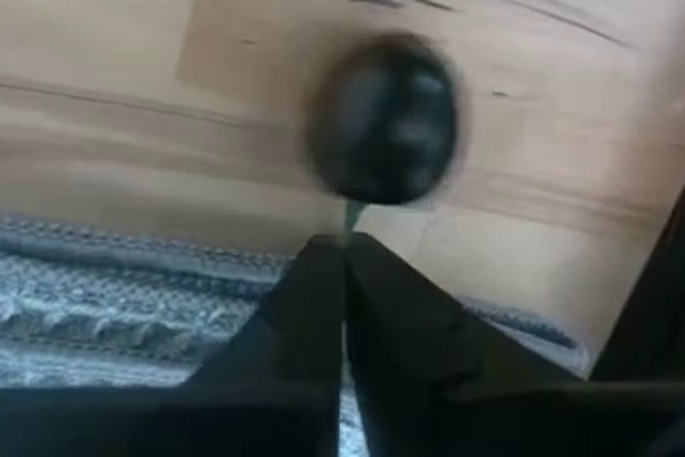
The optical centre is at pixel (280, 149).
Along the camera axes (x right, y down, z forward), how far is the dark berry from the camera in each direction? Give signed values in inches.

(0.6, -0.2, 3.7)

